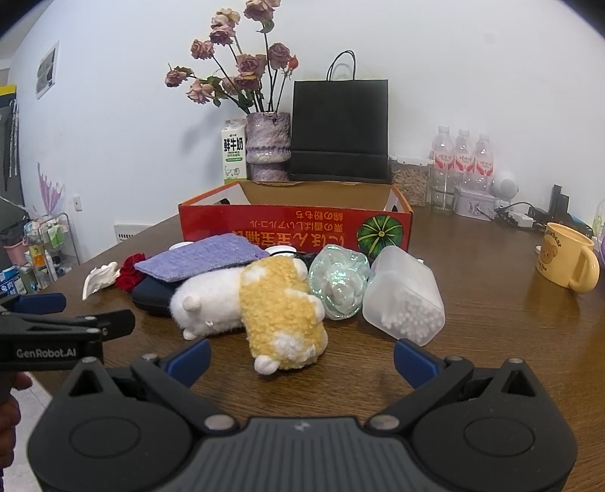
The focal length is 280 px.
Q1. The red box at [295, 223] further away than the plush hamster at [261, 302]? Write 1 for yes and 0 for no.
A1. 1

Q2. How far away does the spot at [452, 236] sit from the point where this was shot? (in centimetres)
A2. 47.1 cm

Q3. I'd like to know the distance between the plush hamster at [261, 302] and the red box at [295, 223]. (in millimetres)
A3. 183 mm

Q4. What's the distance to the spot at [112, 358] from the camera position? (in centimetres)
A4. 20.2 cm

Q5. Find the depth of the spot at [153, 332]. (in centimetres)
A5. 23.9 cm

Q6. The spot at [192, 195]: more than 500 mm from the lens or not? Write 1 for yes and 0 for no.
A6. 1

